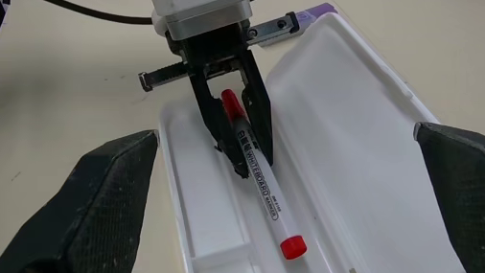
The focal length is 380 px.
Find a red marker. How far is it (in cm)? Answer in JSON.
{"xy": [286, 231], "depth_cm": 22.4}
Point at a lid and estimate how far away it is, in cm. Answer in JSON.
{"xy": [345, 113], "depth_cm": 25.2}
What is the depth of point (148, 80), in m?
0.256
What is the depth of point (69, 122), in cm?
30.3
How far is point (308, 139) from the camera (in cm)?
27.2
